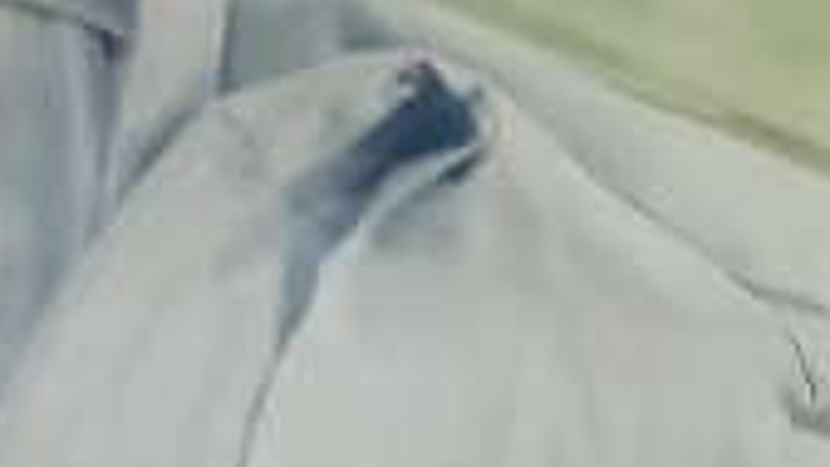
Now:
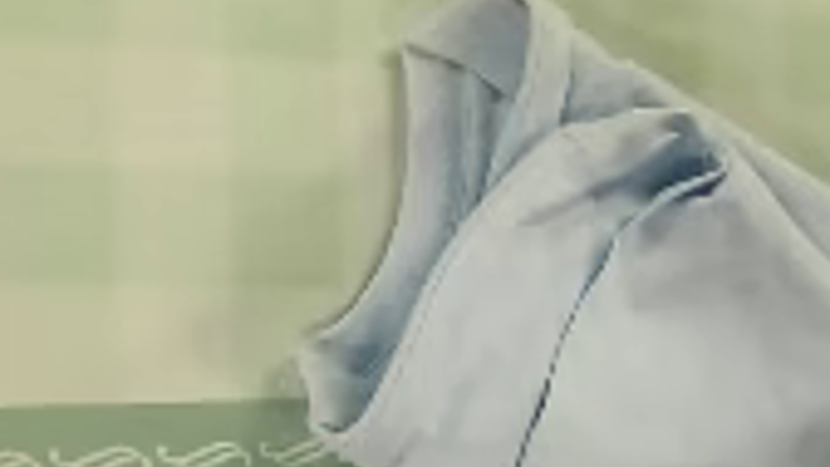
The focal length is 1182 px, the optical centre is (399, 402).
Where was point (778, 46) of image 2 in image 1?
out of view
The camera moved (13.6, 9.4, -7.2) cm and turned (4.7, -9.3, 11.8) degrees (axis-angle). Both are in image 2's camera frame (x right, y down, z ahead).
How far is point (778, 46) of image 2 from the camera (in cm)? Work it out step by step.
In image 1: out of view, so can't triangulate
Estimated depth ≈ 47.8 cm
